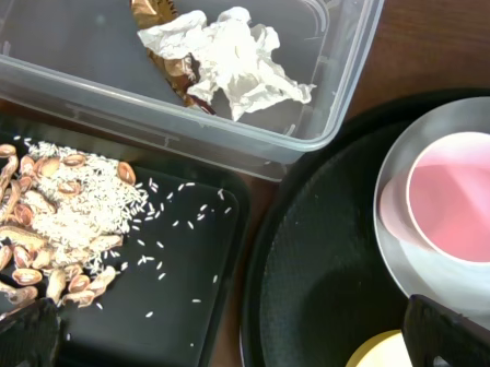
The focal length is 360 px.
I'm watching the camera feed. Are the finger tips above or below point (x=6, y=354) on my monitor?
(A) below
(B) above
(B)
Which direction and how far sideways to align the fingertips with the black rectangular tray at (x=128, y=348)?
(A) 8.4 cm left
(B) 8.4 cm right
(A)
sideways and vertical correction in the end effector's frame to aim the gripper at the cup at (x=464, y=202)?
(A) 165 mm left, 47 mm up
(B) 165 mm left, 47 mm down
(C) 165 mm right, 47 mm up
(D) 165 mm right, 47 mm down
(D)
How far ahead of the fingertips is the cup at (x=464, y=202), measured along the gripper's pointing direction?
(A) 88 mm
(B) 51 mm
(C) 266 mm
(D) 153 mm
(D)
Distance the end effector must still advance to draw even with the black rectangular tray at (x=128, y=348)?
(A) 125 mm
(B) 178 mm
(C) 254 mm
(A)
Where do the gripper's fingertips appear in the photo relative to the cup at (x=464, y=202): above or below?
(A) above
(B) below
(B)
